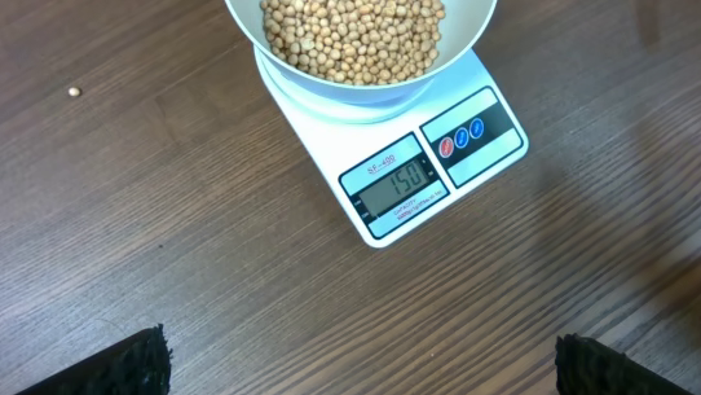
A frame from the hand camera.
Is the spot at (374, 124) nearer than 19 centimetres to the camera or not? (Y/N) N
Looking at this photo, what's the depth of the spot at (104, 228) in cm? roughly 31.8 centimetres
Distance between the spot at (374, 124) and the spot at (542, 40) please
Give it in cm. roughly 17.6 centimetres
